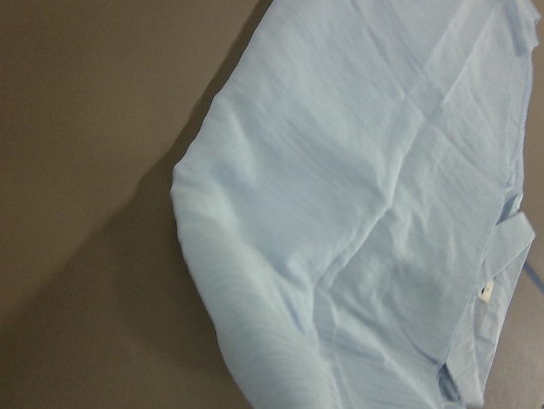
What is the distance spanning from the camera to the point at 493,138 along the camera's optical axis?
0.495 metres

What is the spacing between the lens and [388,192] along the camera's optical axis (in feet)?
1.265

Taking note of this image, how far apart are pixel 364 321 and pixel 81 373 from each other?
20.7 centimetres

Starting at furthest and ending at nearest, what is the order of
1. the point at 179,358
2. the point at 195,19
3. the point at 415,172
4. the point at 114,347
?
the point at 415,172
the point at 195,19
the point at 179,358
the point at 114,347

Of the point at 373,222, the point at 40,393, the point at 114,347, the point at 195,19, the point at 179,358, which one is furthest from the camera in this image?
the point at 373,222

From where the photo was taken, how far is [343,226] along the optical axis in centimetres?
35.2

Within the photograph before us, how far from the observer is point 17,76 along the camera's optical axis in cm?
26.1

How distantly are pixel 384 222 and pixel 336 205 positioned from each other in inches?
2.23

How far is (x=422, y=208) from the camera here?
0.413 meters

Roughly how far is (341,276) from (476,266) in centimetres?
18.7

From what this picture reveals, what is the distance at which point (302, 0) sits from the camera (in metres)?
0.370

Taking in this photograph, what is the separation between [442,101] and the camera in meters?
0.445

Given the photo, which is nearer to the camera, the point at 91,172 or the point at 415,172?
the point at 91,172

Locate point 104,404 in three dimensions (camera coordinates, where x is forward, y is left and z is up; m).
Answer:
(0.268, 0.098, -0.117)

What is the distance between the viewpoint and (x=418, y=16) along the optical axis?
43.8cm

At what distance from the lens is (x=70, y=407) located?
0.258m

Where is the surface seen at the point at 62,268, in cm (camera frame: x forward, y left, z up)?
(26.4, 12.0, -3.7)

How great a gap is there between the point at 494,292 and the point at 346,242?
0.229 metres

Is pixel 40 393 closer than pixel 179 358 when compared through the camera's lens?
Yes

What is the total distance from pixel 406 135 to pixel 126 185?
0.250m

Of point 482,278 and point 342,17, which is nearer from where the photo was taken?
point 342,17

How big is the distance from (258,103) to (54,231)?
159 millimetres

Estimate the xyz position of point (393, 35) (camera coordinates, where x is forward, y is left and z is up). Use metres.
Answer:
(0.416, -0.111, 0.154)
